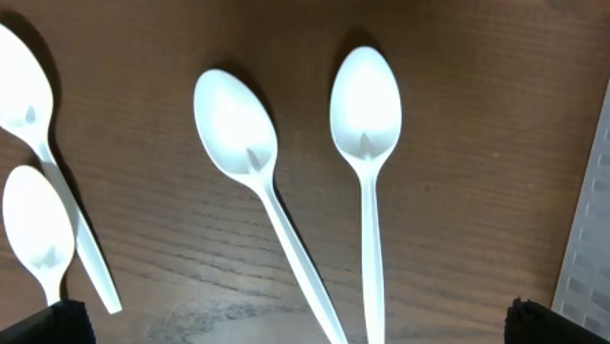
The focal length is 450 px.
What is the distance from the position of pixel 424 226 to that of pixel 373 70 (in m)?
0.09

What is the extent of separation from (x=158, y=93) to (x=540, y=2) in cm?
21.3

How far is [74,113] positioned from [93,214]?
0.185 ft

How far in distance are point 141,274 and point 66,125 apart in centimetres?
9.2

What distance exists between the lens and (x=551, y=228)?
9.88 inches

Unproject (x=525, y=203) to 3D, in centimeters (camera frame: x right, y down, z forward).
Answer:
(12.2, 1.7, 25.0)

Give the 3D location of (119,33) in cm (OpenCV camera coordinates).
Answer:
(-10.0, -7.5, 23.6)

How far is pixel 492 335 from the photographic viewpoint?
25.4 centimetres

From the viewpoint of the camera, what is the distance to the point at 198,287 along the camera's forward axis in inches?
9.73

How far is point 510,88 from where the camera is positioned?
0.803 feet

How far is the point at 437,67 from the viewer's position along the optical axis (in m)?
0.24

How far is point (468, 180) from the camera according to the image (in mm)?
248

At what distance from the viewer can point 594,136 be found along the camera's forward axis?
0.25 metres

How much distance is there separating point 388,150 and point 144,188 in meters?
0.13

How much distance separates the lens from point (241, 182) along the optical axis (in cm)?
24.4

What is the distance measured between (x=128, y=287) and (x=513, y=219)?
21.8cm

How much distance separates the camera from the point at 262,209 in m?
0.24

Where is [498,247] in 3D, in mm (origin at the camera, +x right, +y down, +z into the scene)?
(108, 42, 251)
